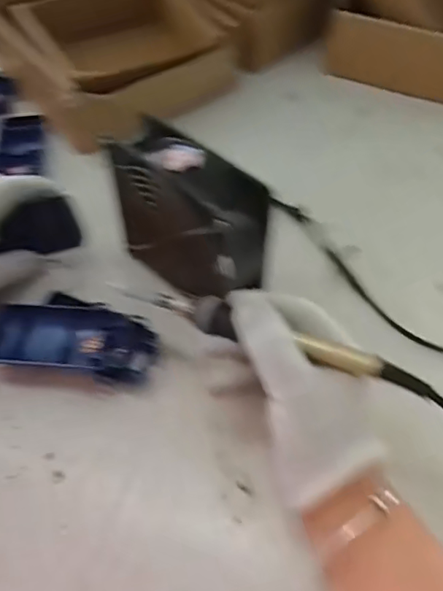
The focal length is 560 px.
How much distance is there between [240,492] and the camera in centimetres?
35.4

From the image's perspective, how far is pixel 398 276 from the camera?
46.1 cm

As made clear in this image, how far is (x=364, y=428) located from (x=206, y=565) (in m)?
0.122

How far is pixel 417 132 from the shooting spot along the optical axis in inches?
21.71

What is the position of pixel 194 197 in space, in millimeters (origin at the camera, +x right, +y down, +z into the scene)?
(-16, -58, 331)

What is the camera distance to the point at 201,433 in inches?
14.74

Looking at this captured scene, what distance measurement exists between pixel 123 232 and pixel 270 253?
0.389 feet

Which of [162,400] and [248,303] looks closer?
[248,303]

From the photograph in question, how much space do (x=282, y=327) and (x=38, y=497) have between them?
0.593 ft

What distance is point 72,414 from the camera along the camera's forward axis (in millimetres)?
379

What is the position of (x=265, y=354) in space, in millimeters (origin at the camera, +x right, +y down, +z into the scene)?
(24, 32, 313)

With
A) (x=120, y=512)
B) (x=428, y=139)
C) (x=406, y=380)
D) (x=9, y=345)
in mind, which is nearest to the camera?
(x=406, y=380)

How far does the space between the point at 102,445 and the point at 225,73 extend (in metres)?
0.371

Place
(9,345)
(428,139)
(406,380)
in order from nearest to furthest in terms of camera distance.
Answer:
1. (406,380)
2. (9,345)
3. (428,139)

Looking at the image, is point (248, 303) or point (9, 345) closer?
point (248, 303)

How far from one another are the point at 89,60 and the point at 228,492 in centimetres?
48.6

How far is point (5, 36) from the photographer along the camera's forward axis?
0.485 meters

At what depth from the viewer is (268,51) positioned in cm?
60.3

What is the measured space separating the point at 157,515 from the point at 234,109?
0.390 metres

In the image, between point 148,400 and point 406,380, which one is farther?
point 148,400

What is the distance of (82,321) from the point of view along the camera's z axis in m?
0.388

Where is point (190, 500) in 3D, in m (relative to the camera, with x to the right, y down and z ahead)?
(-0.019, 0.126, 0.351)

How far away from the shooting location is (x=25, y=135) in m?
0.515
